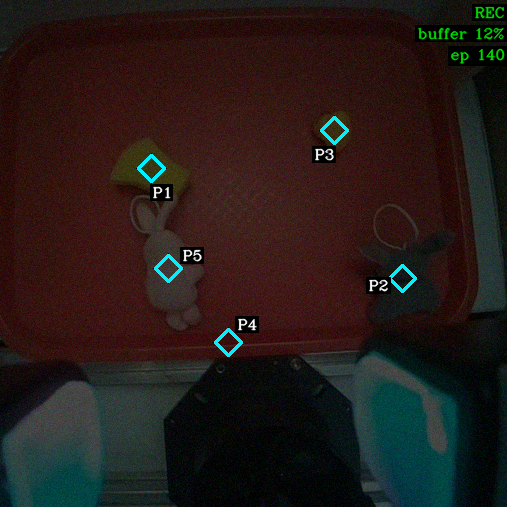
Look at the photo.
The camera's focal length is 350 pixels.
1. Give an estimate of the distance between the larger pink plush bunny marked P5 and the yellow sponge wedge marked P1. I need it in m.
0.081 m
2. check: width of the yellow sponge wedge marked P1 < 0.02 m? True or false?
false
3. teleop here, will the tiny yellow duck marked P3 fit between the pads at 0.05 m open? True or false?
true
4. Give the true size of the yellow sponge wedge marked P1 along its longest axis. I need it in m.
My estimate is 0.059 m.
